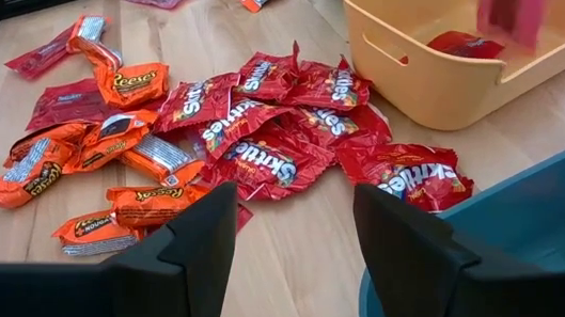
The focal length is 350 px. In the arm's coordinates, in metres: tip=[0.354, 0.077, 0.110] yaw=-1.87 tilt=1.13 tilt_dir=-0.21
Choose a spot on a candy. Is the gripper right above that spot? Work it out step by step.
Candy: pixel (244, 144)
Where the gripper would land: (325, 308)
Gap right in the image ≈ -0.047 m
Gap up in the image ≈ 0.111 m
Image right, in the arm's axes = (cos(yaw), sin(yaw)) = (cos(-1.87), sin(-1.87)) = (-0.295, -0.956)
Image up, in the arm's axes = (-sin(yaw), cos(yaw)) = (0.956, -0.295)
Move = gap right × image right + gap up × image up = -0.047 × (-0.295, -0.956) + 0.111 × (0.956, -0.295) = (0.120, 0.012) m
Target = tip + move = (0.354, 0.077) + (0.120, 0.012) = (0.474, 0.089) m
Length of the move = √(0.120² + 0.012²) = 0.121 m
Lined up (within 0.02 m)? 0.121 ≥ 0.02, so no
